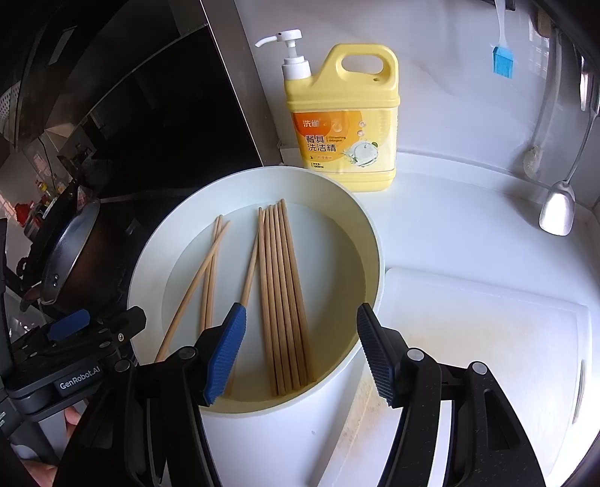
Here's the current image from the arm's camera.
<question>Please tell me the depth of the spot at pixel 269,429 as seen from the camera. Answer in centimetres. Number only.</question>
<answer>18.8</answer>
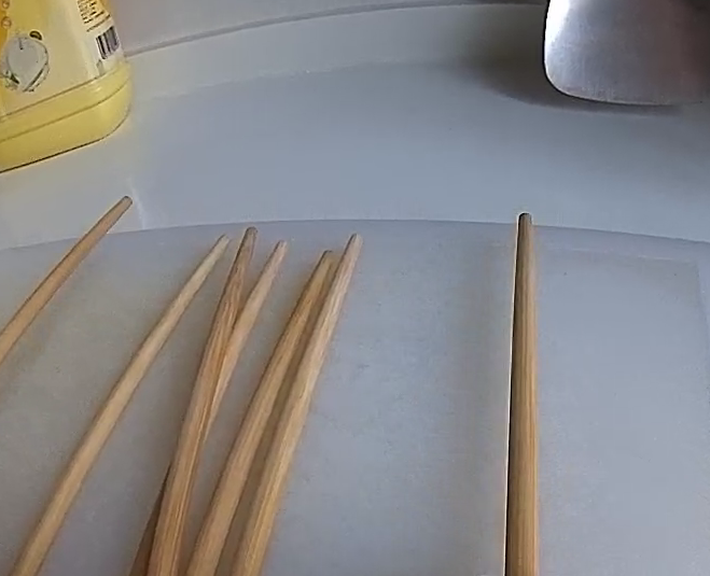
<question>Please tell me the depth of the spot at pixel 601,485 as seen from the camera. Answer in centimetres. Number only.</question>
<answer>14.4</answer>
